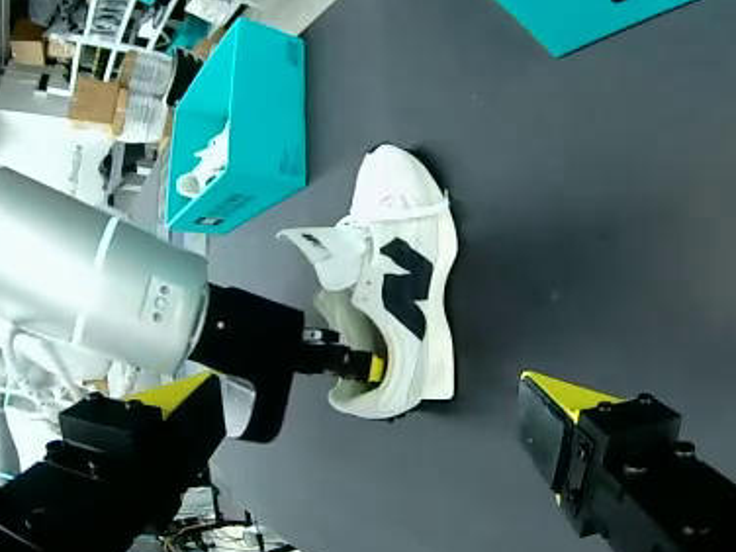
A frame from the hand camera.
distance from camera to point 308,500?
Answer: around 24.8 in
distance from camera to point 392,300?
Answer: around 15.2 in
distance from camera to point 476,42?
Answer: around 15.4 in
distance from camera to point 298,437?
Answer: around 25.4 in
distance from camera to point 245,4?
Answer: around 114.3 in
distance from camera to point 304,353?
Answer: around 12.4 in
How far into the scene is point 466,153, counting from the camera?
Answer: around 16.1 in
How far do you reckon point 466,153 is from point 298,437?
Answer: around 20.2 in
